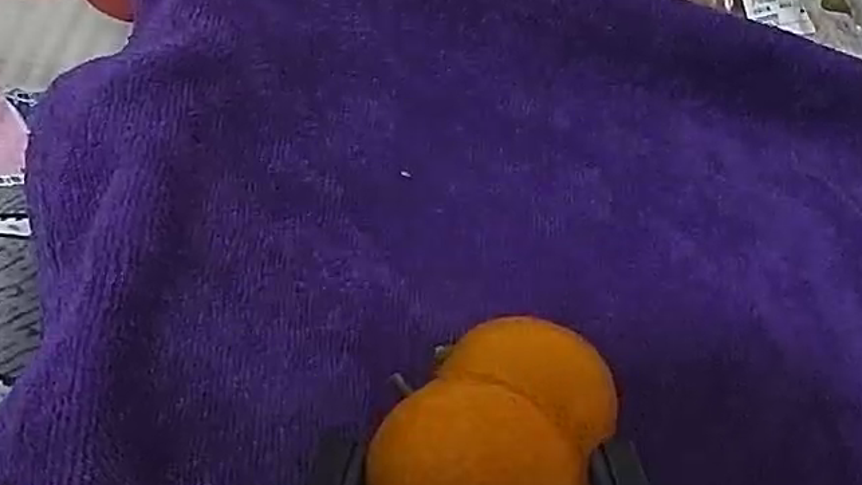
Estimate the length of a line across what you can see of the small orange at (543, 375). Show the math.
Actual size ≈ 3.0 cm
Endpoints: (465, 334), (617, 414)
Apparent size = √((617 − 465)² + (414 − 334)²) = 172 px
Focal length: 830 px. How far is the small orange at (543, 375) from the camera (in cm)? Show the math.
Depth = focal length × actual size / apparent size = 830 × 3.0 / 172 = 14.5 cm
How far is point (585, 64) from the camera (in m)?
0.236
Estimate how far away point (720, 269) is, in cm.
21.5
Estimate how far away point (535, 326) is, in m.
0.146
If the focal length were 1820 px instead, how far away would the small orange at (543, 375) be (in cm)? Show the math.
Depth = focal length × actual size / apparent size = 1820 × 3.0 / 172 = 31.7 cm
